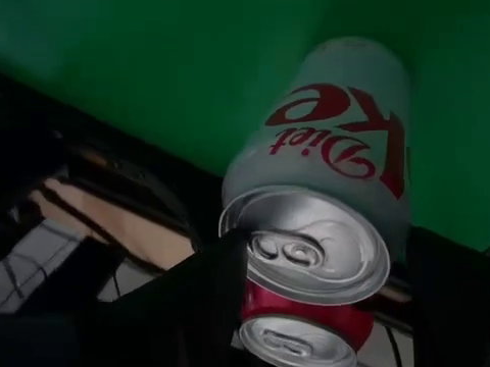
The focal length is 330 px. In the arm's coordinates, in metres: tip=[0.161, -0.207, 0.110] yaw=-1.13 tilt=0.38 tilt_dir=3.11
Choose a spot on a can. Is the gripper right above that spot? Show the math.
Can: pixel (315, 188)
Where the gripper would land: (324, 244)
Error right in the image ≈ -0.004 m
Error up in the image ≈ 0.024 m
Image right, in the arm's axes = (cos(yaw), sin(yaw)) = (cos(-1.13), sin(-1.13)) = (0.427, -0.904)
Image up, in the arm's axes = (-sin(yaw), cos(yaw)) = (0.904, 0.427)
Move = error right · image right + error up · image up = -0.004 · (0.427, -0.904) + 0.024 · (0.904, 0.427) = (0.020, 0.014) m
New position = tip + move = (0.161, -0.207) + (0.020, 0.014) = (0.181, -0.193) m
Distance to move = √(0.020² + 0.014²) = 0.024 m
Lined up (within 0.02 m)? 0.024 ≥ 0.02, so no
